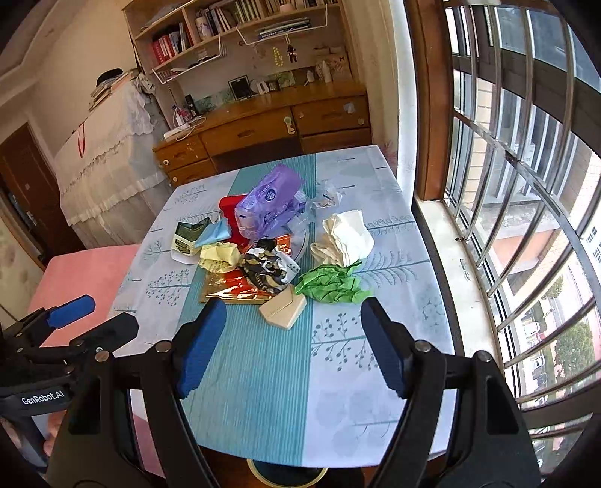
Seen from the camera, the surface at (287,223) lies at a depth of 424 millimeters.
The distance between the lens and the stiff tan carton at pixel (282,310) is 313 millimeters.
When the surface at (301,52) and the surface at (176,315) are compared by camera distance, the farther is the surface at (301,52).
